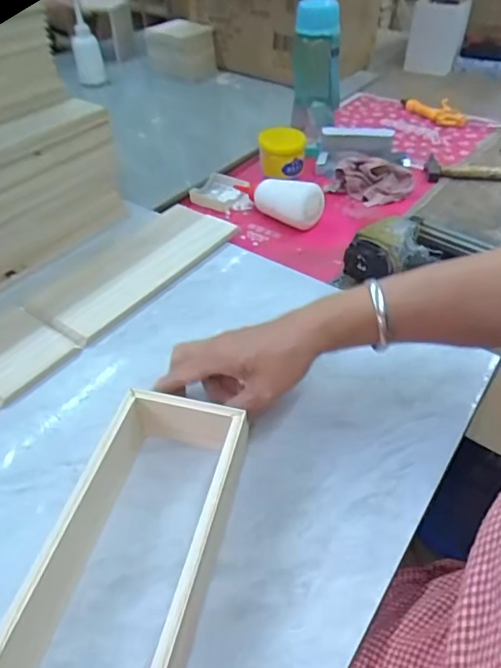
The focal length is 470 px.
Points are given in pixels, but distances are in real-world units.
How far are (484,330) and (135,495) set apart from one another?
0.310 m

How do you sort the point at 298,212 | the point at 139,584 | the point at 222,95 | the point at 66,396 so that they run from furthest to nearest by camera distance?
the point at 222,95
the point at 298,212
the point at 66,396
the point at 139,584

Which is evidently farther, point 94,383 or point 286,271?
point 286,271

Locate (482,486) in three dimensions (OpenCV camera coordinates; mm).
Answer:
(390, 256, 784)

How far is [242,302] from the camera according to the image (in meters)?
0.554

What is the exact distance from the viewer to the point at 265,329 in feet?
1.304

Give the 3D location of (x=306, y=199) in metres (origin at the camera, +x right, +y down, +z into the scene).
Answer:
(0.079, -0.190, 0.662)

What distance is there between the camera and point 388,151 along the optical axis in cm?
83.9

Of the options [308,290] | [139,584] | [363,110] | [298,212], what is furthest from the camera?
[363,110]

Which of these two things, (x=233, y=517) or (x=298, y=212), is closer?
(x=233, y=517)

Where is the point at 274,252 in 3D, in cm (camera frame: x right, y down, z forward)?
(3.4, -11.3, 64.9)

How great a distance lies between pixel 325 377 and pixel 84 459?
236mm

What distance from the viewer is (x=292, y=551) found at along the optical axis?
0.350 meters

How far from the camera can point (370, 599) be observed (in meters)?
0.324

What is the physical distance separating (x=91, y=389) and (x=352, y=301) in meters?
0.264

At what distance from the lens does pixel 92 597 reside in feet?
1.087

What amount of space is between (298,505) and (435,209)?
1.708 ft

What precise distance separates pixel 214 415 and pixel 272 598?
0.445 ft

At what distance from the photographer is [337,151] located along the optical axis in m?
0.843

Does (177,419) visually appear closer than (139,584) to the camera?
No

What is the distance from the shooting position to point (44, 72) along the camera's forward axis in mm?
607

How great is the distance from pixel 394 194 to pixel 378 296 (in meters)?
0.409

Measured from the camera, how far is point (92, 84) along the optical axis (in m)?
1.124
